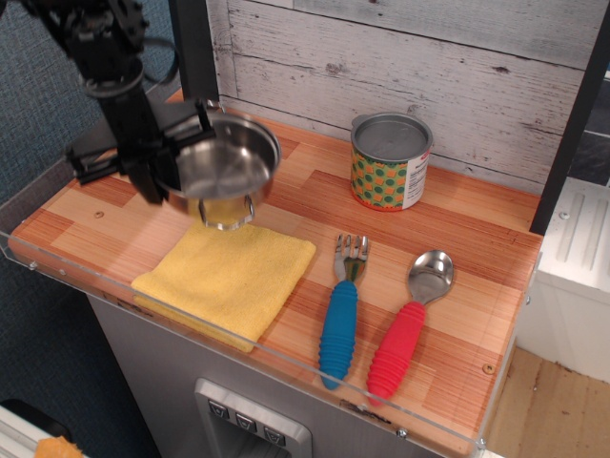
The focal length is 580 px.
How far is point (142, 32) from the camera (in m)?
0.36
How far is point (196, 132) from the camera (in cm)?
41.5
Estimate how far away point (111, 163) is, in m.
0.40
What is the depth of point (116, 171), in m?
0.41
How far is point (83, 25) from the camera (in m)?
0.34
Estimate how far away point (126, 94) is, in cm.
35.3
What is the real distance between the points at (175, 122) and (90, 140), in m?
0.06
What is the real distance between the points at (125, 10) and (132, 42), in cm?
1.8
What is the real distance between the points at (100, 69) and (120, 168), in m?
0.08
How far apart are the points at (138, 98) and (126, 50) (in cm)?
3.2
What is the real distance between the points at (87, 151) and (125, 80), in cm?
6.3
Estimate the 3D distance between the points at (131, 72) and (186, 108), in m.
0.06
